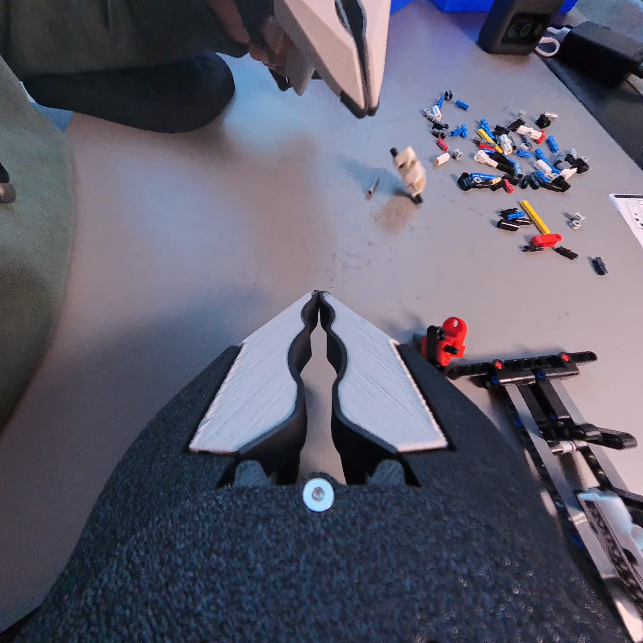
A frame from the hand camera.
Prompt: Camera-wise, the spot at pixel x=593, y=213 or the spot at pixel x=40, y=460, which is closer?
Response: The spot at pixel x=40, y=460.

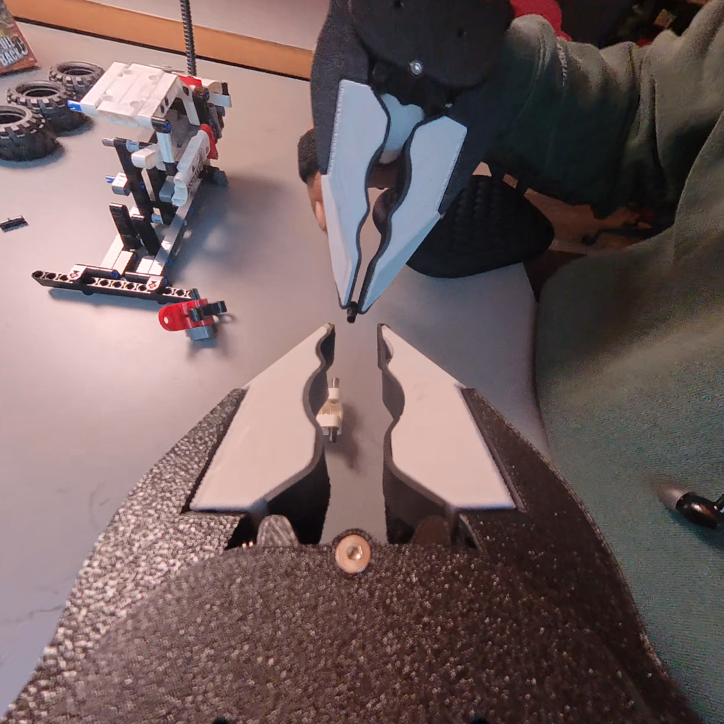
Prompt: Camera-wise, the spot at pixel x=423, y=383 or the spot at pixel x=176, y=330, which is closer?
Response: The spot at pixel x=423, y=383.

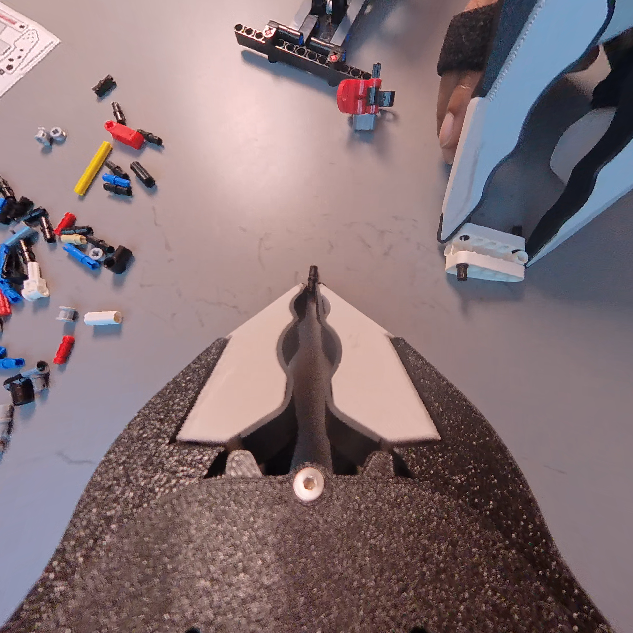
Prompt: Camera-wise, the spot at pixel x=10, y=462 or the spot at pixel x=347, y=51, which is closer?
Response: The spot at pixel x=10, y=462.

